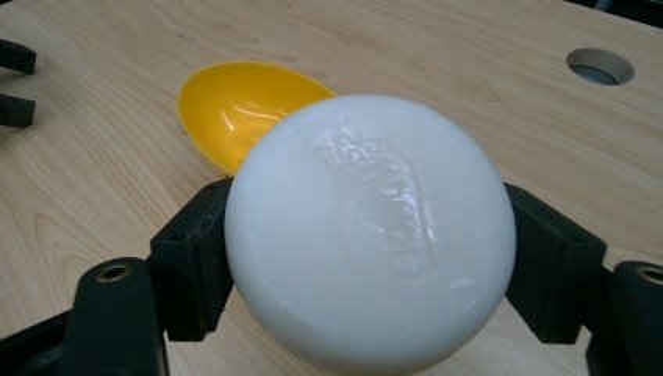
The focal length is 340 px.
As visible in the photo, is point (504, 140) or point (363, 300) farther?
point (504, 140)

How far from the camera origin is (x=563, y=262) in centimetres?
6.9

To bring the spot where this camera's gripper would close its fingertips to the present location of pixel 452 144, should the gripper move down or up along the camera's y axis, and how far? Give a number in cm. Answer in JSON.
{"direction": "up", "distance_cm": 1.9}

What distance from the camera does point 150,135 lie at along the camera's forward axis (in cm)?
25.8

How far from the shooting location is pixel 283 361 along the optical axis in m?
0.166

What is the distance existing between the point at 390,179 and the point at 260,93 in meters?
0.166

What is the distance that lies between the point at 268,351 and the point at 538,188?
0.622 feet

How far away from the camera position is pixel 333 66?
0.965 feet

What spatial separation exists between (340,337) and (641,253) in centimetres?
21.4

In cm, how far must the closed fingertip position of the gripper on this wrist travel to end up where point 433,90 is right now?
19.6

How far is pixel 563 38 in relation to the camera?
305 mm

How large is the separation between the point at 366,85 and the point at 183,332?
0.244 m

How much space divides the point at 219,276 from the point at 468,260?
55mm

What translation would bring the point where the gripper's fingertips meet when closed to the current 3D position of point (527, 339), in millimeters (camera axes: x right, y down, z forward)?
(89, 66, 55)

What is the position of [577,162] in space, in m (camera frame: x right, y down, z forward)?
(0.167, -0.018, 0.227)

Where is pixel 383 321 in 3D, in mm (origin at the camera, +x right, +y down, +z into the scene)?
(10, 26, 65)

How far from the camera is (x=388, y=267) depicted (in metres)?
0.068

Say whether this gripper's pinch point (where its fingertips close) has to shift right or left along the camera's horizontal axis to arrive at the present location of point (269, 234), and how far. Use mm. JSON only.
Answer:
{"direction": "left", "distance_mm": 22}

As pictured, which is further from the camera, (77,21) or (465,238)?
(77,21)

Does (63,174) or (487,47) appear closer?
(63,174)

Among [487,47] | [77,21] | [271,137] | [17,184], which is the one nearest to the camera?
[271,137]

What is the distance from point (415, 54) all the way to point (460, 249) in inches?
10.59

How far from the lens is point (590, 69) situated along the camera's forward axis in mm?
290

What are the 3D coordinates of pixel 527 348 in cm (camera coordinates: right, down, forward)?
(9.7, 7.8, 16.5)

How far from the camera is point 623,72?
11.08 inches

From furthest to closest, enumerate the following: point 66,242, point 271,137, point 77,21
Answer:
point 77,21 > point 66,242 > point 271,137

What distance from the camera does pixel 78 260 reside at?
0.201 meters
